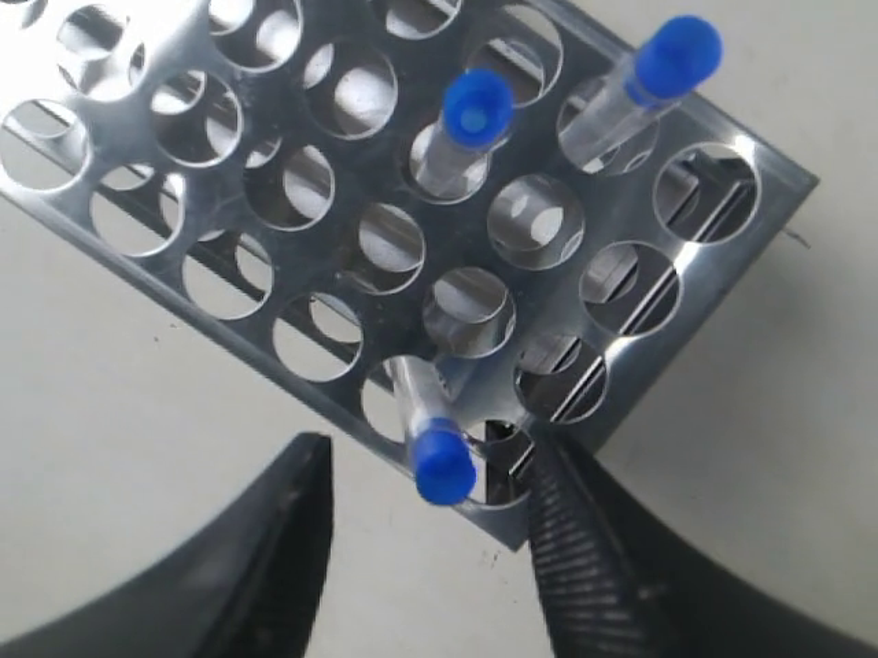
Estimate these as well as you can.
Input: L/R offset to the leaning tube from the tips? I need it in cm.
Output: 0.1 centimeters to the left.
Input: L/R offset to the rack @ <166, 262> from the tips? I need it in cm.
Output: 6.2 centimeters to the left.
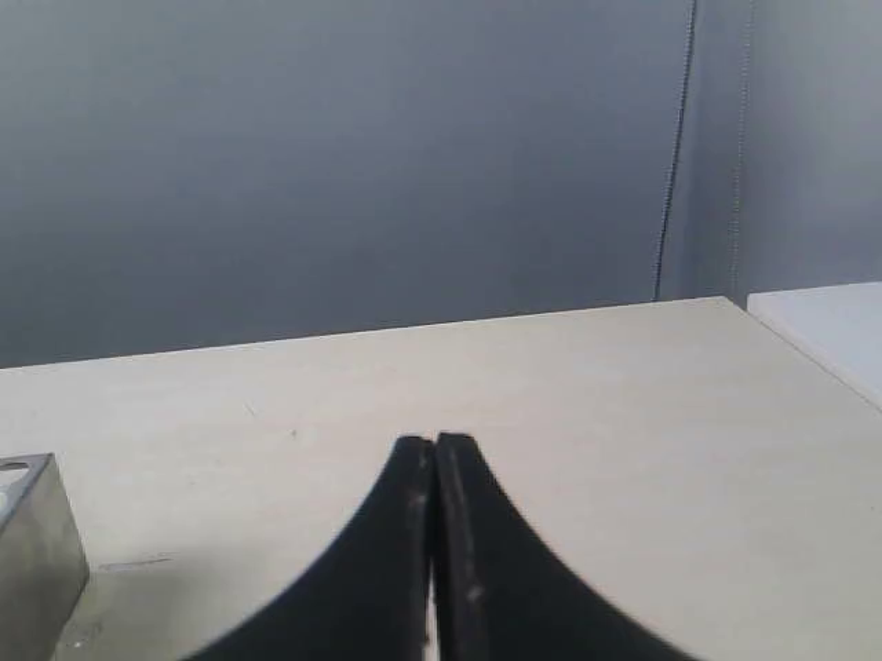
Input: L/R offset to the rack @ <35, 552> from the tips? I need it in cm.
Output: 20.1 centimeters to the left.
